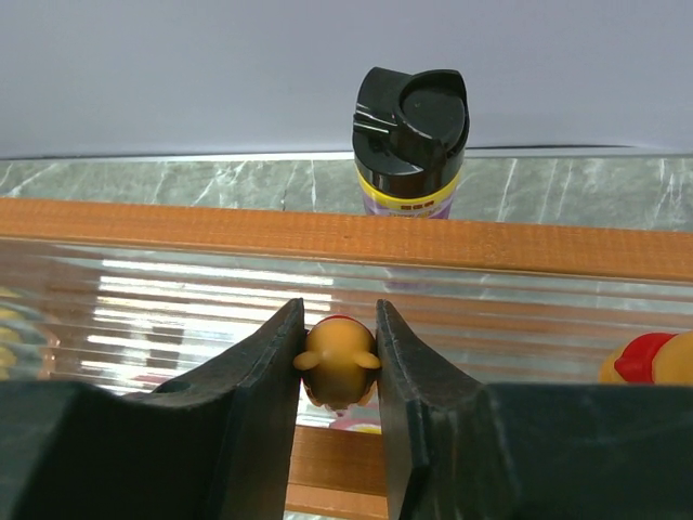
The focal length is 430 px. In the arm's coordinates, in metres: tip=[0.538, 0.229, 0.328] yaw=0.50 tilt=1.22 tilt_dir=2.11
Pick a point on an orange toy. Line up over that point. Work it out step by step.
Orange toy: pixel (338, 369)
Going straight down, the gripper lands at: (388, 374)
Error right in the picture ≈ 0.004 m
Error up in the picture ≈ -0.023 m
Picture right, in the arm's axes = (cos(yaw), sin(yaw)) = (cos(0.50), sin(0.50)) = (0.878, 0.479)
Picture up, in the arm's axes = (-sin(yaw), cos(yaw)) = (-0.479, 0.878)
Move = error right * picture right + error up * picture up = 0.004 * (0.878, 0.479) + (-0.023) * (-0.479, 0.878) = (0.015, -0.018) m
Goal = tip + move = (0.538, 0.229) + (0.015, -0.018) = (0.553, 0.211) m
Length of the move = sqrt(0.015^2 + (-0.018)^2) = 0.023 m
Lined up before the move (within 0.02 m)? 0.023 >= 0.02, so no
